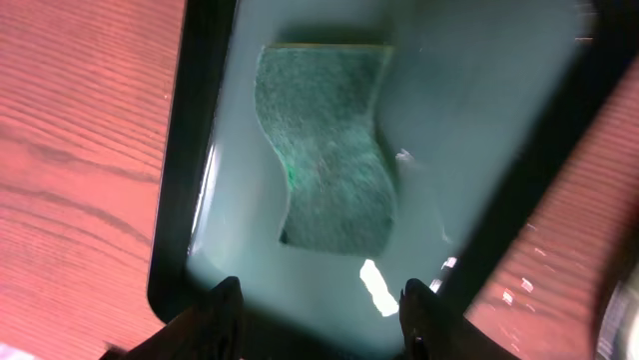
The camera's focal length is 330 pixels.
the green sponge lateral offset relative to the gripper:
0.005 m right.
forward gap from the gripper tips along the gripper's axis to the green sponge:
0.092 m.
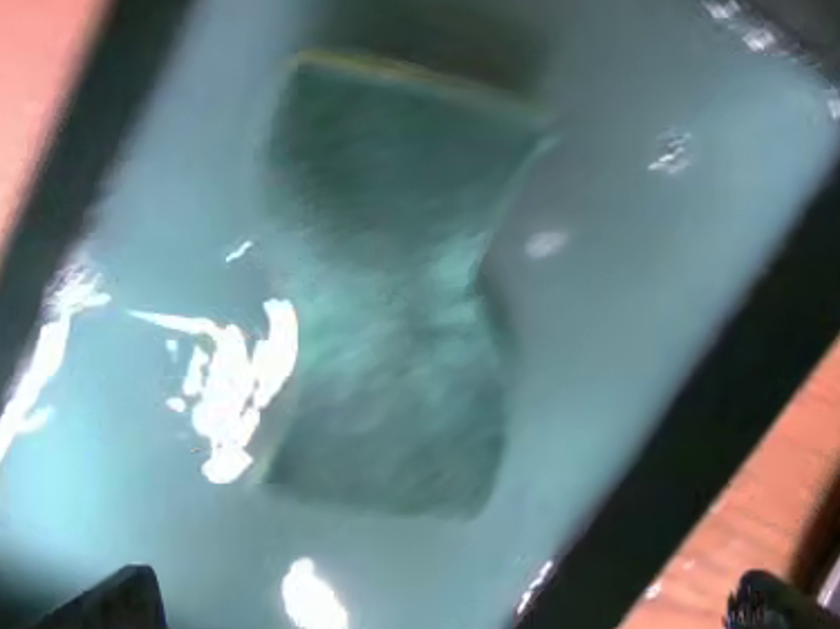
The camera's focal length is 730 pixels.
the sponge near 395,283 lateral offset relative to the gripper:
0.012 m left.
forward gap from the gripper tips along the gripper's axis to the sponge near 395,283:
0.100 m.
